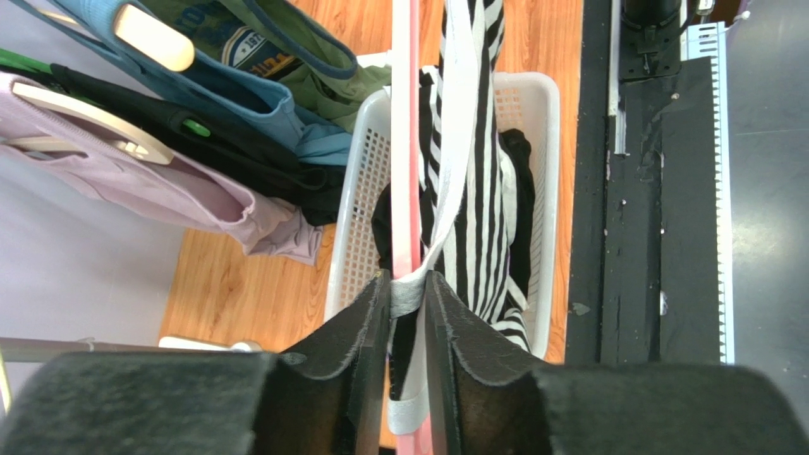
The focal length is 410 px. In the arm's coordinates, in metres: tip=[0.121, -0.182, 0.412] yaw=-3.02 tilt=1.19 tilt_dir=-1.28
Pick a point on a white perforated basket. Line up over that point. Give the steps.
White perforated basket: pixel (526, 90)
Going straight down, the gripper lands at: (408, 283)
Error right in the picture ~ 0.017 m
Error up in the picture ~ 0.278 m
Picture right, in the arm's axes = (cos(yaw), sin(yaw)) = (cos(-3.02), sin(-3.02)) = (-0.993, -0.121)
Picture up, in the arm's axes = (-sin(yaw), cos(yaw)) = (0.121, -0.993)
Move = error right * picture right + error up * picture up = 0.017 * (-0.993, -0.121) + 0.278 * (0.121, -0.993) = (0.017, -0.278) m
Target = tip + move = (0.121, -0.182) + (0.017, -0.278) = (0.138, -0.460) m
Distance to move = sqrt(0.017**2 + (-0.278)**2) = 0.279 m
Lined up before the move (within 0.02 m)? 0.279 >= 0.02, so no
